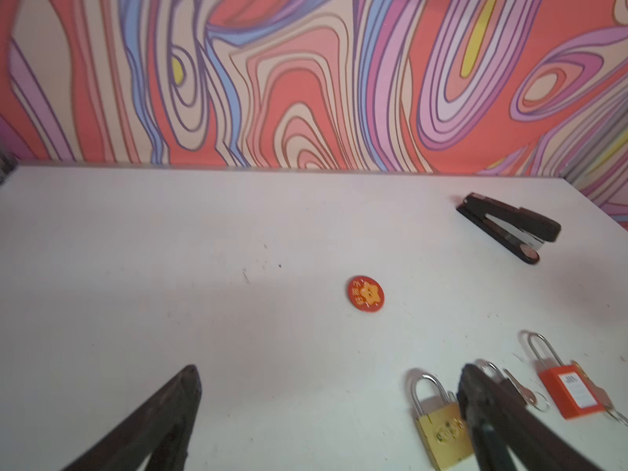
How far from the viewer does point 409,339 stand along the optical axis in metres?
0.313

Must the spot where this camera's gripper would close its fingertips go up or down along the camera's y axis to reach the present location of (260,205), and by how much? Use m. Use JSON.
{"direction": "up", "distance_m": 0.095}

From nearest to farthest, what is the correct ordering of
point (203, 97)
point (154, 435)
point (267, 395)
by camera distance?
point (154, 435)
point (267, 395)
point (203, 97)

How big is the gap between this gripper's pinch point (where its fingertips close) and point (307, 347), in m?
0.209

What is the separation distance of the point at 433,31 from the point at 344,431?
0.537 meters

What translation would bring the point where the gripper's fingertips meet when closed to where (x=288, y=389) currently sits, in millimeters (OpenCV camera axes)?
(-29, 92, 169)

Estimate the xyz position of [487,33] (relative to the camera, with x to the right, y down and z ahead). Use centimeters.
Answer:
(29.7, -32.3, 42.8)

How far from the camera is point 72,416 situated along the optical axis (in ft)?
0.762

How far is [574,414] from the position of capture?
0.886 ft

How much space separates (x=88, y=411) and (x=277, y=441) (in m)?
0.161

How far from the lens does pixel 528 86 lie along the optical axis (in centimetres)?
50.4

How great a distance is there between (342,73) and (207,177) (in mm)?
278

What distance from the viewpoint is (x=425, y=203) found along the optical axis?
493 mm

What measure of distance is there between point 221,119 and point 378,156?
0.313 metres

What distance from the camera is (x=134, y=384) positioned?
0.252m

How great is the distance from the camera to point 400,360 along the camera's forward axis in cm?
29.6

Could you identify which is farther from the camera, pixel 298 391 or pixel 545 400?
pixel 545 400

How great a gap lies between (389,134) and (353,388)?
43.6cm

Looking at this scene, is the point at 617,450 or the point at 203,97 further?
the point at 203,97

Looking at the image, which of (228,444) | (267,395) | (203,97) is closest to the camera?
(228,444)

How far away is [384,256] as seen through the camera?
1.293ft

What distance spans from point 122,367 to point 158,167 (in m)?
0.312

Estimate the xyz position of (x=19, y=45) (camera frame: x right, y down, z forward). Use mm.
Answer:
(-368, -223, 349)

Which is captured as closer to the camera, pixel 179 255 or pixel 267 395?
pixel 267 395

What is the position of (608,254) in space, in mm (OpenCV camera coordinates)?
(570, 34, 477)

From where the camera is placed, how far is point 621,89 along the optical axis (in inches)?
21.23

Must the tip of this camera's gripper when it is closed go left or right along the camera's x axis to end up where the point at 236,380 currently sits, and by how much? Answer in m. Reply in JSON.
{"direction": "left", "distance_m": 0.079}
